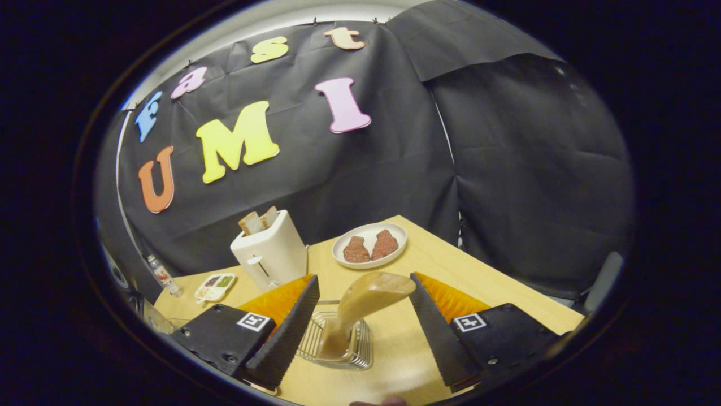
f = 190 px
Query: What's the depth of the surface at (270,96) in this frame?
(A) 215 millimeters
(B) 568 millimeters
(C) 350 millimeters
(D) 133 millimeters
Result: (B)
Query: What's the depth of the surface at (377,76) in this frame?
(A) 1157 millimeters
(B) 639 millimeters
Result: (B)
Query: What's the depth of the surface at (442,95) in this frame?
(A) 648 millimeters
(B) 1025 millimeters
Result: (A)
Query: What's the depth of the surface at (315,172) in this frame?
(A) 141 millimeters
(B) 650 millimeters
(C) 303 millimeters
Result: (B)
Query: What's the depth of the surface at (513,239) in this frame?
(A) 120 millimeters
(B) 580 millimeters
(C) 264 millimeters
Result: (B)
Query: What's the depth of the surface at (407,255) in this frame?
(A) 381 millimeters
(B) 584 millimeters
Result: (A)
